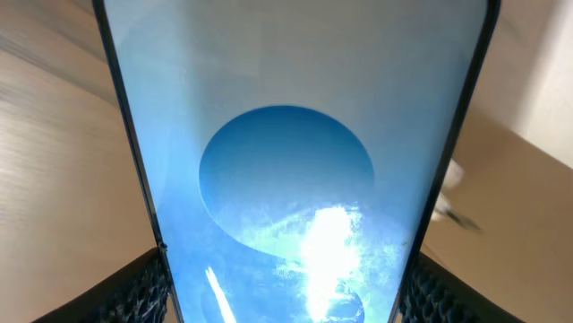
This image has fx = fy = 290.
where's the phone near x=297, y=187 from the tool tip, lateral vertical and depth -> 0.3 cm to the right, 3.4 cm up, 0.8 cm back
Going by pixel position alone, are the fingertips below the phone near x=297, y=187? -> yes
